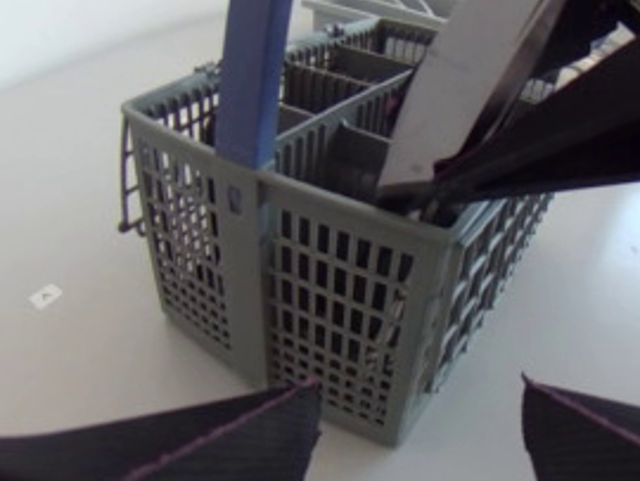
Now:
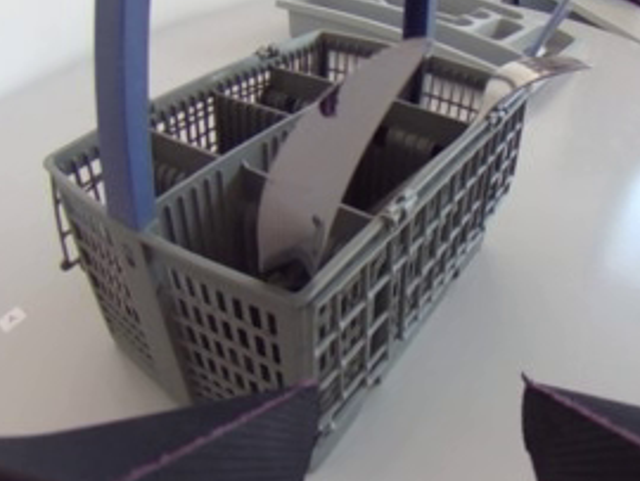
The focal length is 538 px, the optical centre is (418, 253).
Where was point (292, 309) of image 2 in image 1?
[439, 246]
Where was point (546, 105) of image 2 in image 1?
hidden
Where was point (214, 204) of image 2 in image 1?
[314, 160]
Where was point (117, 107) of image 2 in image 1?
[260, 30]
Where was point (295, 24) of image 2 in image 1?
[319, 23]
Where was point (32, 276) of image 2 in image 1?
[69, 249]
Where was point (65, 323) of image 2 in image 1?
[106, 300]
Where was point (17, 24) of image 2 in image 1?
[39, 7]
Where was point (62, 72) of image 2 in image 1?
[81, 60]
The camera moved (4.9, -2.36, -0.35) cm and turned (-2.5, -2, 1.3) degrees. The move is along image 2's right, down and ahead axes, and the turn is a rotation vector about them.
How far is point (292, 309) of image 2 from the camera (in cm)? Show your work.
In image 1: (439, 246)
Lens distortion: small
With the camera's turn undone = (439, 246) rotated by (2.5, 2, -1.3) degrees = (457, 222)
Parallax in x = 457 - 292 = 165 px
Pixels from centre = 457 - 418 = 39 px
Depth = (focal length * move right - pixels from centre * move ahead) / parallax = (538 * 4.9 - 39 * (-0.35)) / 165 = (2636.2 - (-13.65)) / 165 = 2649.85 / 165 = 16.1 cm
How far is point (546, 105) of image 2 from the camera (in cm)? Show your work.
In image 1: hidden, so can't triangulate
Depth by eye: about 59.0 cm
